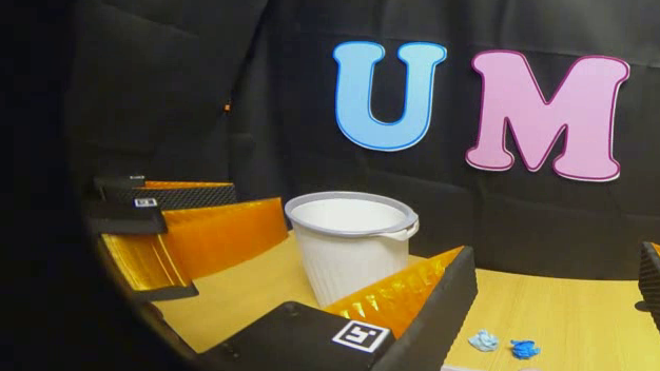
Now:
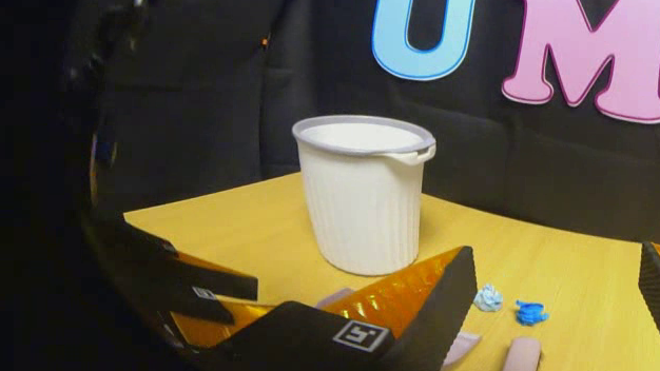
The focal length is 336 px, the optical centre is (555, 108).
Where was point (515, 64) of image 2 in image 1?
[476, 136]
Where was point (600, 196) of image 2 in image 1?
[565, 245]
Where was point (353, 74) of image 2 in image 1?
[319, 143]
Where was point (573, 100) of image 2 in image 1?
[532, 166]
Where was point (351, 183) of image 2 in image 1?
[352, 262]
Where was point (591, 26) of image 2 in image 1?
[545, 99]
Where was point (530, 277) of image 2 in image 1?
[517, 320]
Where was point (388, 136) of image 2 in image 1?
[375, 214]
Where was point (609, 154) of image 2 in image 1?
[570, 209]
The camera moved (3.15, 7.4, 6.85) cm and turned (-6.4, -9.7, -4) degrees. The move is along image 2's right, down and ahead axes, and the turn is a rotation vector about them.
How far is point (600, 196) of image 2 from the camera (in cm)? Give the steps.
In image 1: (565, 245)
Lens distortion: too large to triangulate
Depth by eye ≈ 64.8 cm
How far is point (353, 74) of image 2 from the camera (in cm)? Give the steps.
In image 1: (319, 143)
Lens distortion: too large to triangulate
Depth by eye ≈ 76.2 cm
